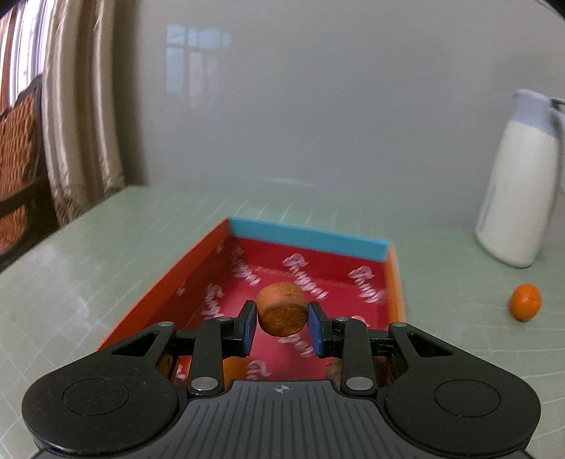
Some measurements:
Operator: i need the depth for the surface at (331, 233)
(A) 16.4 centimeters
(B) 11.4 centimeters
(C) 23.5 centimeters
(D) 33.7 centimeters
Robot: C
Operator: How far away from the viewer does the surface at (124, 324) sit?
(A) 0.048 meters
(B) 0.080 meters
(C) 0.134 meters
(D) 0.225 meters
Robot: C
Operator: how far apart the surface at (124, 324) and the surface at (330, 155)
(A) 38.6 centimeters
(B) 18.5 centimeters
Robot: A
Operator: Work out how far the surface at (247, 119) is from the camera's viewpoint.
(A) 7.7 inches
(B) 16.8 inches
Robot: B
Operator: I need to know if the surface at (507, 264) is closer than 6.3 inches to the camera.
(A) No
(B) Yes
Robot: A
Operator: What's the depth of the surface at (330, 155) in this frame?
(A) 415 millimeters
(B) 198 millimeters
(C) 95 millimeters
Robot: A
